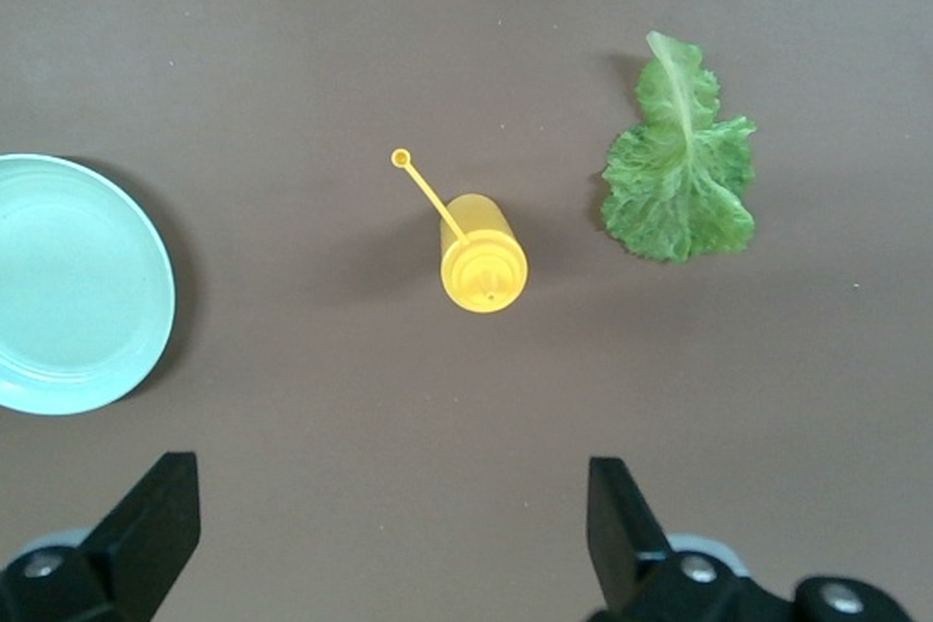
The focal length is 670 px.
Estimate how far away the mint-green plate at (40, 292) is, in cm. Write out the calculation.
True size ≈ 19.8 cm
Edges: (37, 156), (37, 413)
Size in the image = 413 − 156 = 257 px
Distance = focal length × true size ÷ size in the image = 670 × 19.8 ÷ 257 = 51.6 cm
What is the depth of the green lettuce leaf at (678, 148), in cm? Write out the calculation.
True size ≈ 15.9 cm
Edges: (677, 261), (680, 42)
Size in the image = √((680 − 677)² + (261 − 42)²) = 219 px
Distance = focal length × true size ÷ size in the image = 670 × 15.9 ÷ 219 = 48.6 cm
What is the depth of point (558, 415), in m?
0.53
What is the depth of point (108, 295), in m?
0.50
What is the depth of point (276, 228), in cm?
50.0
